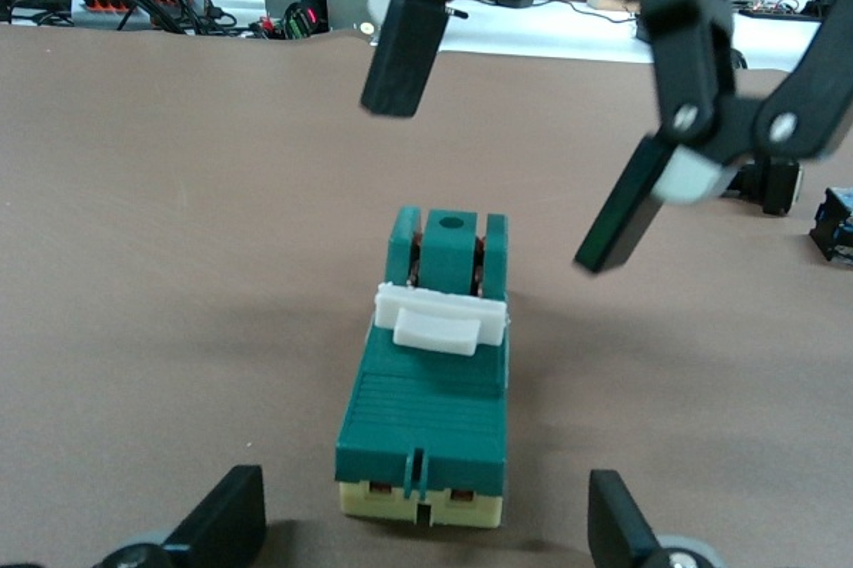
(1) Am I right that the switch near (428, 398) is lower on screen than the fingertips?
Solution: No
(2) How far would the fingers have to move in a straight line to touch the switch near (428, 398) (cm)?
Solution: Approx. 3.7 centimetres
